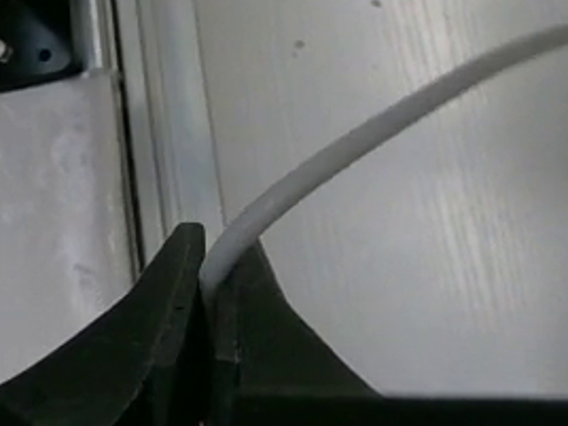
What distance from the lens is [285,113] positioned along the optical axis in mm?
367

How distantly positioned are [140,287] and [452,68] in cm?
27.4

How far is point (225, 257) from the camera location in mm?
122

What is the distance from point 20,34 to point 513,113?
227 millimetres

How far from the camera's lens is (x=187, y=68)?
37.7 centimetres

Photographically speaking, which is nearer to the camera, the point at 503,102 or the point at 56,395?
the point at 56,395

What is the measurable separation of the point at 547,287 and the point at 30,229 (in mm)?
222

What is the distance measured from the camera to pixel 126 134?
37.7 centimetres

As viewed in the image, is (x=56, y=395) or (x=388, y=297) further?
(x=388, y=297)

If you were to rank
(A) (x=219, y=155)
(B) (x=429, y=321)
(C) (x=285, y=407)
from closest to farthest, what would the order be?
(C) (x=285, y=407) < (B) (x=429, y=321) < (A) (x=219, y=155)

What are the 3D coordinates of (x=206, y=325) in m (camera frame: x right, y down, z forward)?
(-0.009, 0.013, 0.101)

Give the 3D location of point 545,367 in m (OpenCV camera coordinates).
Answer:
(0.102, 0.060, 0.336)

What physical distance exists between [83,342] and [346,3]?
0.994ft

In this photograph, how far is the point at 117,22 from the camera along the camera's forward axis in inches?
15.23

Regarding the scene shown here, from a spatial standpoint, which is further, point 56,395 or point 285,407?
point 56,395

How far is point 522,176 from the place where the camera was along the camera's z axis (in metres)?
0.35

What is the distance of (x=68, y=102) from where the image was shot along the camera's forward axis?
37.7 cm

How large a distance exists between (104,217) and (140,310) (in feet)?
0.90

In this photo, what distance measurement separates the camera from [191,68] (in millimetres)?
377

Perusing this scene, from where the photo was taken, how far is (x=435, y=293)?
34.7cm

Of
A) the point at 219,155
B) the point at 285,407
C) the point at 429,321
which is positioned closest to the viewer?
the point at 285,407

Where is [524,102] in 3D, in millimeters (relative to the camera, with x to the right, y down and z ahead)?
(101, -47, 352)

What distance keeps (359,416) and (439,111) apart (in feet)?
1.09
